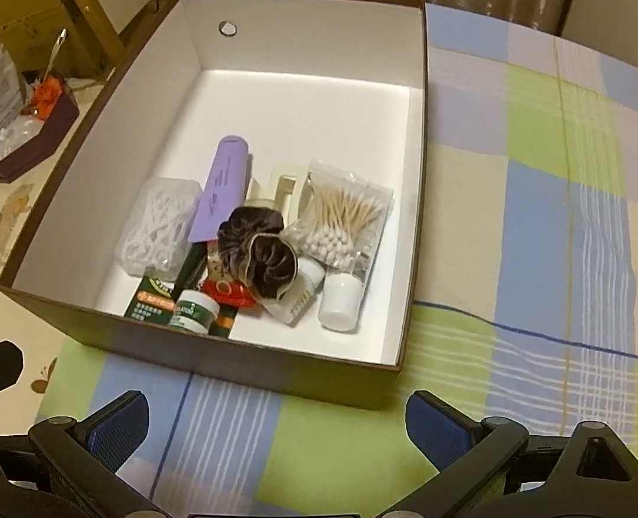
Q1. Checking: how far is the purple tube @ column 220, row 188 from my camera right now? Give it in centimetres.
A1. 35.2 centimetres

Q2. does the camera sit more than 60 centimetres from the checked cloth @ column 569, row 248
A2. no

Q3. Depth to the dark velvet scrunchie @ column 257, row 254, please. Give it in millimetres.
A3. 281 millimetres

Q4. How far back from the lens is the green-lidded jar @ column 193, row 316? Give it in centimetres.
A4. 30.2 centimetres

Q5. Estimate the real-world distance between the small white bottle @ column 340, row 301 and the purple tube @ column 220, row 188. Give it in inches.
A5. 5.4 inches

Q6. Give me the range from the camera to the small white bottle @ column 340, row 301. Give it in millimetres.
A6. 308 millimetres

